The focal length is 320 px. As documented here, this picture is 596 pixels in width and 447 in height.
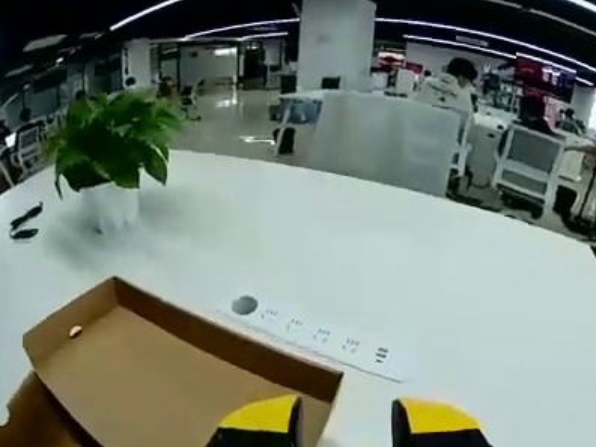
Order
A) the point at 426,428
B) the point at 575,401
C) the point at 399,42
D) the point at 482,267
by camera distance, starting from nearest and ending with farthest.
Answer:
the point at 426,428 → the point at 575,401 → the point at 482,267 → the point at 399,42

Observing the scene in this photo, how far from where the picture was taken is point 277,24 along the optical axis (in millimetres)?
4782

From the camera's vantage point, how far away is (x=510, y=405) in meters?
0.28

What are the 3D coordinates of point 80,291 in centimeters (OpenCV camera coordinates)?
(-41.3, 11.2, 48.2)

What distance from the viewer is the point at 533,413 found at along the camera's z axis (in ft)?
0.85

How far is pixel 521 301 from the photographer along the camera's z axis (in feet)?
1.46

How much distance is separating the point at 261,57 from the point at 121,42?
8.728 ft

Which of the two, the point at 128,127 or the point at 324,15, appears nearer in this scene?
the point at 128,127

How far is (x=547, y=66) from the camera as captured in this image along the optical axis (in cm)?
199.7

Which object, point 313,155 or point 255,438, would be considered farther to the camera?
point 313,155

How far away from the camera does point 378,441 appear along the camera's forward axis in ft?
0.88

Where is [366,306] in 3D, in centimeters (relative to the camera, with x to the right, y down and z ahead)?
(10.2, 12.4, 45.8)

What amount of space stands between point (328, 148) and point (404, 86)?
14.533 feet

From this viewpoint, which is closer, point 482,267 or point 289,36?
point 482,267

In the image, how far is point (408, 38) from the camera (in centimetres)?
464.6

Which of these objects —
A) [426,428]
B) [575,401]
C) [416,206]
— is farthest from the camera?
[416,206]

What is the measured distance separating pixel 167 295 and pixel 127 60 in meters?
5.93

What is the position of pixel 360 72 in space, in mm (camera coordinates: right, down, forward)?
(1002, -2631, 4981)

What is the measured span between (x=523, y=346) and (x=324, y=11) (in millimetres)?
5647

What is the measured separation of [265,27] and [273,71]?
860mm

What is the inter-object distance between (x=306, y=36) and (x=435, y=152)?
4965 mm

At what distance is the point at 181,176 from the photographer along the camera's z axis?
0.96 meters

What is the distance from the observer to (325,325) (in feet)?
1.39
